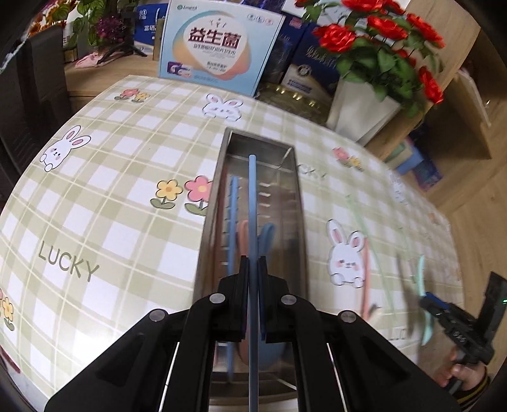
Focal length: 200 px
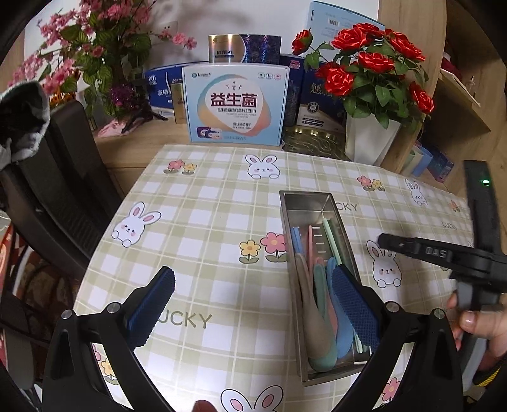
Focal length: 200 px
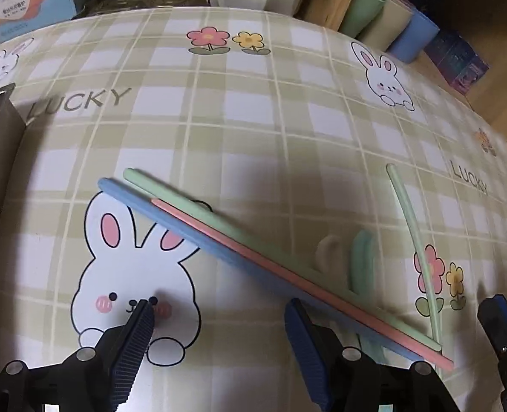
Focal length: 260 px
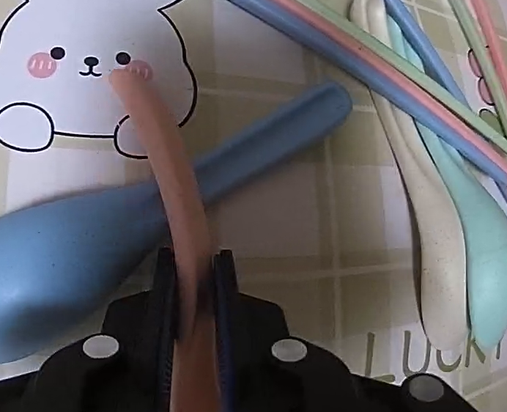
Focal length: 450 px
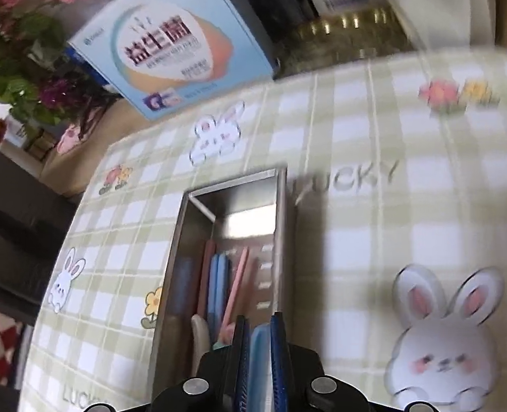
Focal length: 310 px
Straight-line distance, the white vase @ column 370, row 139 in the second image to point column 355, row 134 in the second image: 1.8 inches.
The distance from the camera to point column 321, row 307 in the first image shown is 7.4 inches.
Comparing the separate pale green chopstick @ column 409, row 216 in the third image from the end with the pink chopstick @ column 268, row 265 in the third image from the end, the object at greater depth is the separate pale green chopstick.
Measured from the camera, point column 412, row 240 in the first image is 12.5 inches away.
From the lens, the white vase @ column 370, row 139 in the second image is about 16.5 inches away.
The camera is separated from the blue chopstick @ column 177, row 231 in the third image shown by 5.2 inches.
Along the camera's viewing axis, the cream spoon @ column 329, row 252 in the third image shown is 5.9 inches out.
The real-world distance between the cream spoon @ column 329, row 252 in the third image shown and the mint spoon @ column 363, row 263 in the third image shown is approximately 0.9 inches.
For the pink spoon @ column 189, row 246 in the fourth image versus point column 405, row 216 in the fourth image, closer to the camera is the pink spoon @ column 189, row 246 in the fourth image.
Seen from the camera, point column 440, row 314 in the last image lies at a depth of 6.2 inches.
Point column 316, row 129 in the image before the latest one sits 5.8 inches from the camera.
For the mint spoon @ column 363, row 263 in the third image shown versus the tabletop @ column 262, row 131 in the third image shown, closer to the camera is the mint spoon.
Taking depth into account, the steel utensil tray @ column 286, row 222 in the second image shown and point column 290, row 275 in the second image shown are 3.0 inches apart.
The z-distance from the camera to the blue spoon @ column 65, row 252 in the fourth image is 4.1 inches.
